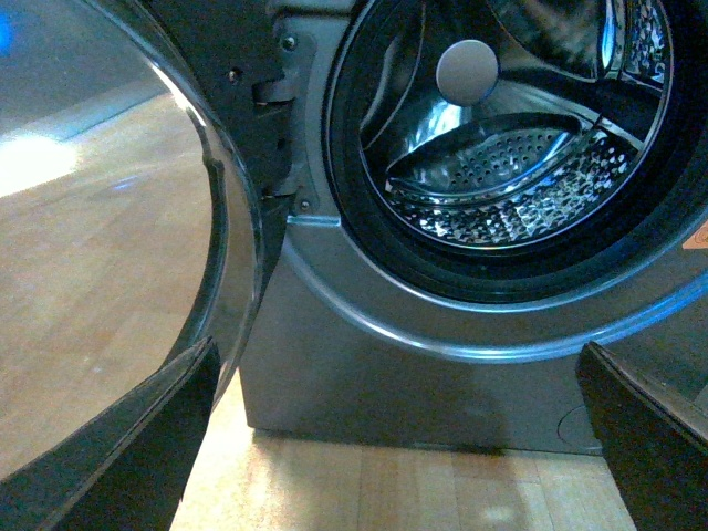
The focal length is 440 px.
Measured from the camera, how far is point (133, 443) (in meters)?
0.067

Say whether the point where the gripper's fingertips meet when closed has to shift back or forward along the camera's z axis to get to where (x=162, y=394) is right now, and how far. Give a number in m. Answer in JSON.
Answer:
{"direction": "back", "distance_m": 0.026}

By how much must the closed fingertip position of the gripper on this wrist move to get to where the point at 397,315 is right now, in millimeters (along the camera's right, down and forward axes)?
(41, 33, 417)

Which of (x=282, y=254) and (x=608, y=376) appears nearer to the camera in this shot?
(x=608, y=376)

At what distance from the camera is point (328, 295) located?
501mm

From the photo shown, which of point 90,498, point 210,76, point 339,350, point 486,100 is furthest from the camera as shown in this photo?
point 486,100

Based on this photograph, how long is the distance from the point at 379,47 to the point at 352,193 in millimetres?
134

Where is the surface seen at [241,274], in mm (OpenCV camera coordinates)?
(-75, 2, 295)

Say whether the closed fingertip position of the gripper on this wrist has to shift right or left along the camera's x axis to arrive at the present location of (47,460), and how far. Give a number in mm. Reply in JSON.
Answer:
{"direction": "left", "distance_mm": 54}

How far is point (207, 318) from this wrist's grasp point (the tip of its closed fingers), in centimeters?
25.1

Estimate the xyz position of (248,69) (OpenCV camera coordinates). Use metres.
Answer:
(-0.074, -0.144, 0.311)

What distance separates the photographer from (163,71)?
0.185 metres

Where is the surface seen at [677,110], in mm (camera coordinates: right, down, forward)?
(305, -152, 412)

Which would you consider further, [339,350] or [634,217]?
[339,350]

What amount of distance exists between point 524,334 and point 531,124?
458 mm

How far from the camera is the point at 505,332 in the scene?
523 millimetres

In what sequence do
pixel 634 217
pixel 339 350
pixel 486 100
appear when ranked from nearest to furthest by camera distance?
pixel 634 217, pixel 339 350, pixel 486 100

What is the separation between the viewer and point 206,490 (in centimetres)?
59.7

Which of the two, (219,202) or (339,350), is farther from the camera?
(339,350)

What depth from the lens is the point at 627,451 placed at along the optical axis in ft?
0.270

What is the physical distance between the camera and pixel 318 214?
45.1 centimetres

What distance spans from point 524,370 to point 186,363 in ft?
1.751

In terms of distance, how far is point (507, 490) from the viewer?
60.8 centimetres

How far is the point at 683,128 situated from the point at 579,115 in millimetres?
399

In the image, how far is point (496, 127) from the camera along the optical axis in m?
0.809

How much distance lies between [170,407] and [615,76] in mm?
865

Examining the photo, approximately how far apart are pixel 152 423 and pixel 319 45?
35.7cm
